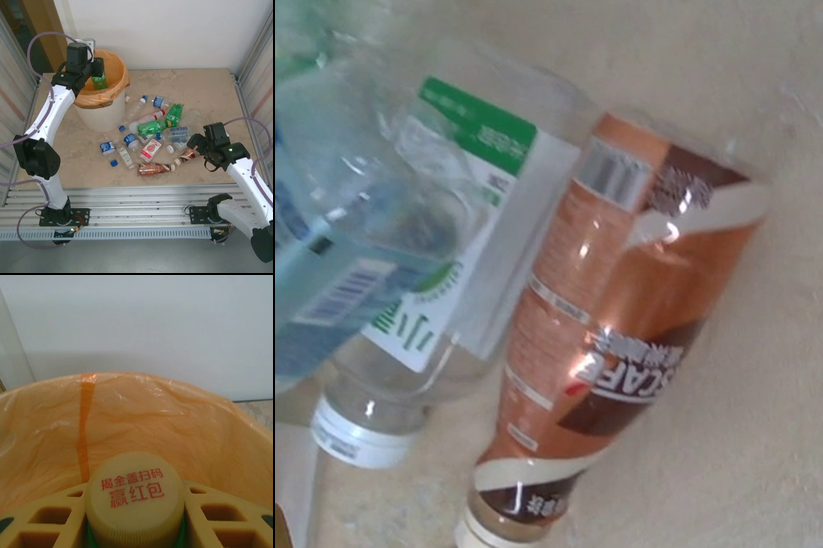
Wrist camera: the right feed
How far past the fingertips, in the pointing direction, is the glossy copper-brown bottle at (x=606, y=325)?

Roughly 81 millimetres ahead of the tips.

